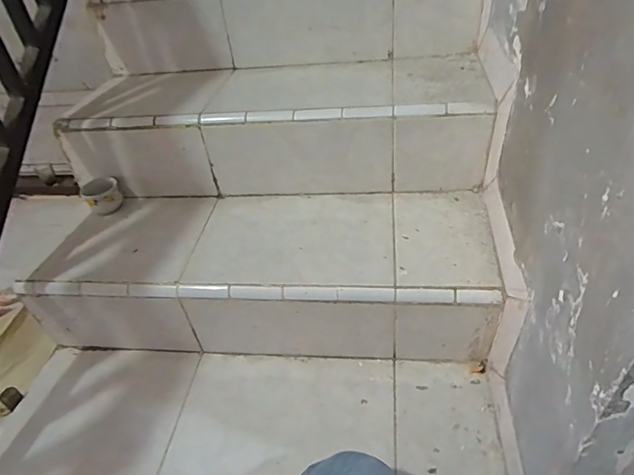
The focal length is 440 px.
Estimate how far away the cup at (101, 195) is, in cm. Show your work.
Edge pixels: (80, 195), (123, 195)
Physical size ≈ 9.9 cm
Size in pixels = 123 − 80 = 43 px
Depth = focal length × physical size ÷ size in pixels = 440 × 9.9 ÷ 43 = 101.3 cm
